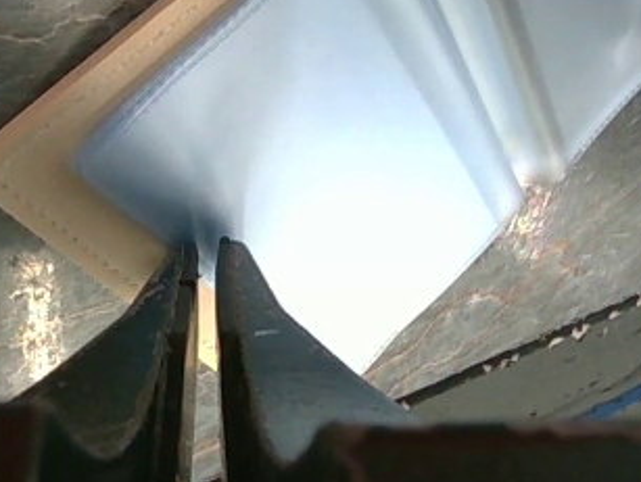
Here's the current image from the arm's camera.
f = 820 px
<question>how far away is the spot at pixel (299, 195) from the camera in this shot
Answer in mm. Leave out the unit.</question>
<answer>152</answer>
<question>If I'm looking through this camera, how far away is the spot at pixel (318, 5) in mm? Leave out the unit.</question>
<answer>129</answer>
<question>Which is the more distant of the spot at pixel (280, 236) and the spot at pixel (639, 82)?</question>
<answer>spot at pixel (639, 82)</answer>
<question>how far between the spot at pixel (571, 332) and the spot at pixel (518, 46)
Answer in mm. Leave out the unit.</question>
<answer>143</answer>
<question>The spot at pixel (518, 46) vs the spot at pixel (571, 332): is the first one nearer the camera?</question>
<answer>yes</answer>
<question>How far off is the spot at pixel (257, 176) from whoever took this picture in mm? Leave out the unit.</question>
<answer>143</answer>
<question>Q: distance between the spot at pixel (280, 236) and the spot at pixel (318, 5) in mm? Leave out the unit.</question>
<answer>46</answer>
